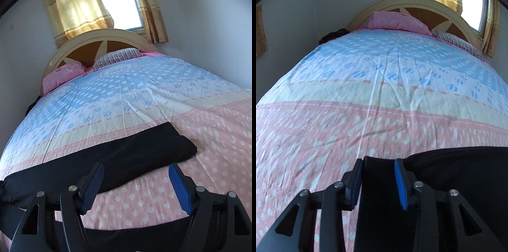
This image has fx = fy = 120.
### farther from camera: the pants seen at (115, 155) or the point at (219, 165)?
pants seen at (115, 155)

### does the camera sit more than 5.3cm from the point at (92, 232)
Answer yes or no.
Yes.

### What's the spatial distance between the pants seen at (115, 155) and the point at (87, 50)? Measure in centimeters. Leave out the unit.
166.2

